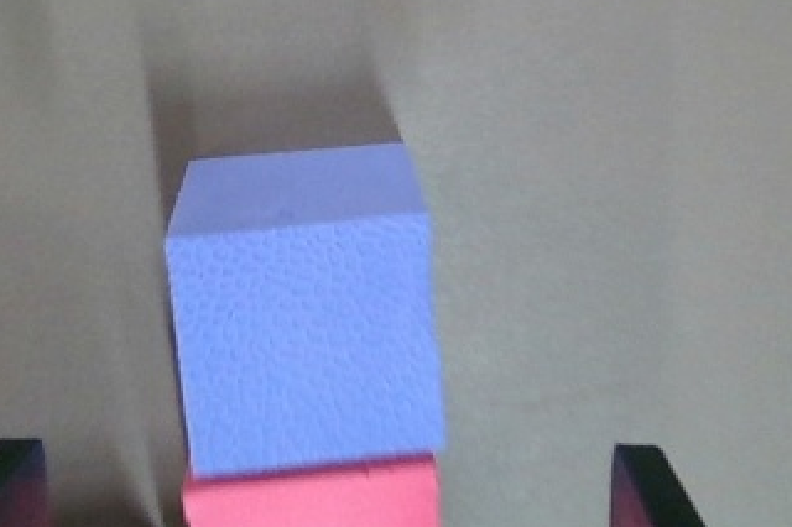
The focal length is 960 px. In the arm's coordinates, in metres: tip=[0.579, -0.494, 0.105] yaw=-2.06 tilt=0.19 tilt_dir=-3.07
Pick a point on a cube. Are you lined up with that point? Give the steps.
Cube: pixel (300, 248)
Where the gripper would land: (319, 369)
Offset right in the image ≈ -0.003 m
Offset up in the image ≈ 0.028 m
Image right, in the arm's axes = (cos(yaw), sin(yaw)) = (cos(-2.06), sin(-2.06)) = (-0.470, -0.883)
Image up, in the arm's axes = (-sin(yaw), cos(yaw)) = (0.883, -0.470)
Move = offset right × image right + offset up × image up = -0.003 × (-0.470, -0.883) + 0.028 × (0.883, -0.470) = (0.026, -0.011) m
Target = tip + move = (0.579, -0.494) + (0.026, -0.011) = (0.605, -0.505) m
Distance to move = √(0.026² + (-0.011)²) = 0.028 m
Lined up (within 0.02 m)? 0.028 ≥ 0.02, so no
